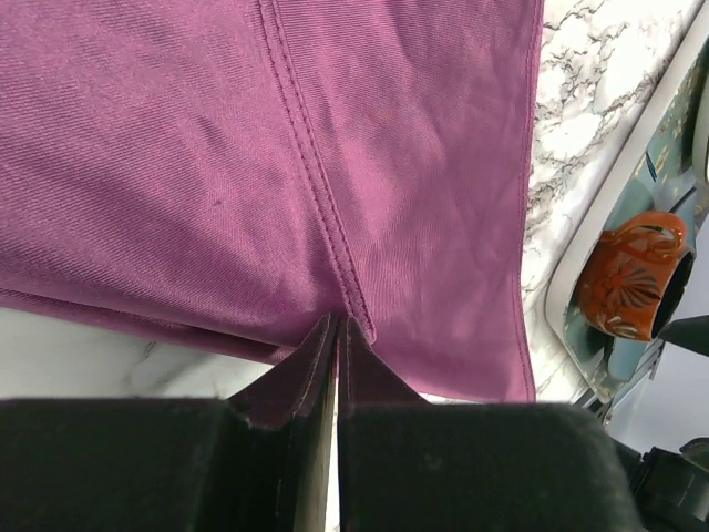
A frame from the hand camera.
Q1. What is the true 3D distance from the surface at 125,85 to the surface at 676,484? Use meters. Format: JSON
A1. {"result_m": 0.546}

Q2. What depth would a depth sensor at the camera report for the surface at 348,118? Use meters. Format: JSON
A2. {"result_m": 0.147}

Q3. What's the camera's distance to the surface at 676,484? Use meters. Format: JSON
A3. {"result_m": 0.419}

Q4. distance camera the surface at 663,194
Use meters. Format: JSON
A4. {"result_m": 0.413}

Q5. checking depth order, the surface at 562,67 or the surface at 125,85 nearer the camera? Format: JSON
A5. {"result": "surface at 125,85"}

